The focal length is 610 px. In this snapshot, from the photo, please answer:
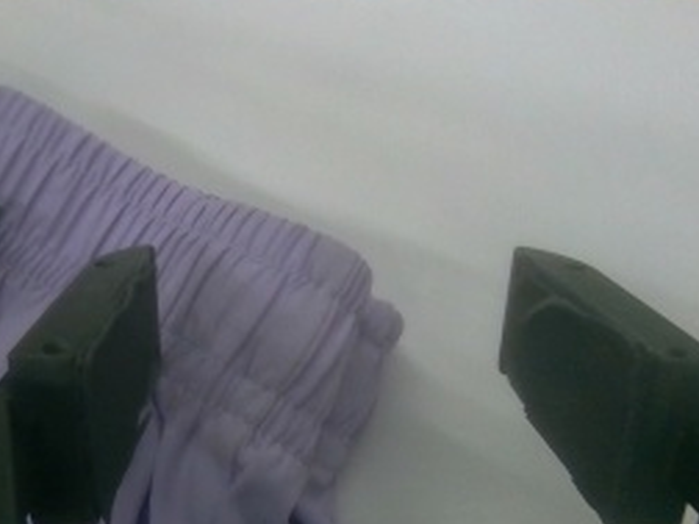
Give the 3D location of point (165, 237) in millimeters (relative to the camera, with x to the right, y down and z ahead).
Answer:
(-43, -6, 136)

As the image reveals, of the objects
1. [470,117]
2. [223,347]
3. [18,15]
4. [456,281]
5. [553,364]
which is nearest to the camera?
[553,364]

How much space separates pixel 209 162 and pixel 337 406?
8.9 centimetres

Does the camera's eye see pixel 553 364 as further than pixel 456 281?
No

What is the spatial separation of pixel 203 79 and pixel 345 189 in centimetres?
6.5

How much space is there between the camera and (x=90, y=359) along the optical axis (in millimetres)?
66

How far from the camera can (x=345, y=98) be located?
187mm

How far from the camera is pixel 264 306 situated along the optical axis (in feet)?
0.41

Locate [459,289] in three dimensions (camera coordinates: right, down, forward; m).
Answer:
(0.027, 0.007, 0.156)

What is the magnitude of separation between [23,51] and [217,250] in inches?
5.38

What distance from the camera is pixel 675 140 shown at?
17.6 cm

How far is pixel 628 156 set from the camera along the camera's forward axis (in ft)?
0.57

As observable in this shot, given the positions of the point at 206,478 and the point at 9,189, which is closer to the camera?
the point at 206,478

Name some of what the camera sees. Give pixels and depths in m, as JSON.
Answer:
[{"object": "shorts", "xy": [245, 317], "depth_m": 0.123}]

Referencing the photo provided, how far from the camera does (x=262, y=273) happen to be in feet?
0.42

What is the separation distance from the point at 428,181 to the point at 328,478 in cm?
8.6

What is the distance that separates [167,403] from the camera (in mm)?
116

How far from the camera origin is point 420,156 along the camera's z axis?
6.93 inches
